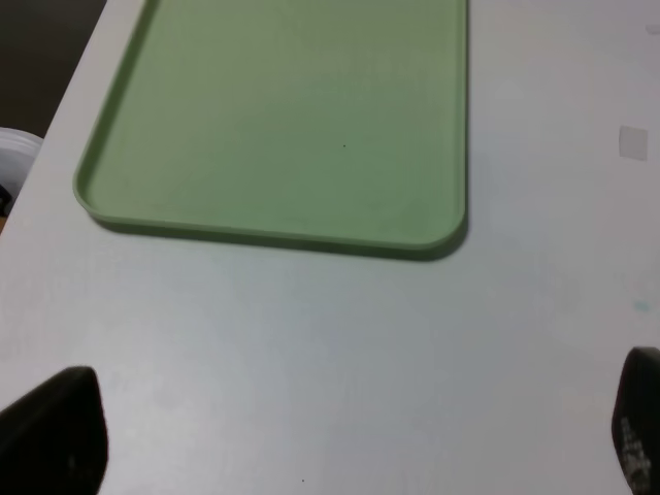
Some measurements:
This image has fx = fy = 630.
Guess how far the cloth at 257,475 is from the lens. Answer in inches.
The camera can't see the cloth from here.
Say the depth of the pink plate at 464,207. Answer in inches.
I can't answer that: there isn't a pink plate in the photo.
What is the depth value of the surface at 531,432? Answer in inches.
approx. 13.8 inches
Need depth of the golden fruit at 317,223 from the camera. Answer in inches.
I'd need a view that shows the golden fruit, and this one doesn't.
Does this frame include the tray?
yes
